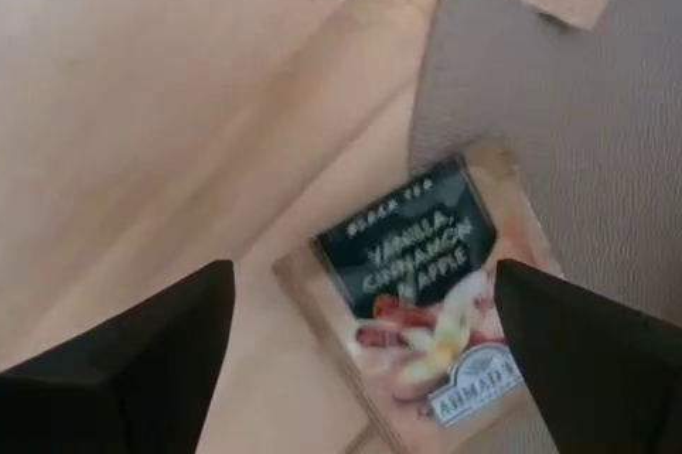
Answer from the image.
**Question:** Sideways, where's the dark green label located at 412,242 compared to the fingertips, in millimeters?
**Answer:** Right by 12 mm.

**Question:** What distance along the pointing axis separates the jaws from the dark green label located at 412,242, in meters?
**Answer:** 0.010 m.

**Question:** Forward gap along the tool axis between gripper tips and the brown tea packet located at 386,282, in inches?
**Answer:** 0.3 in.

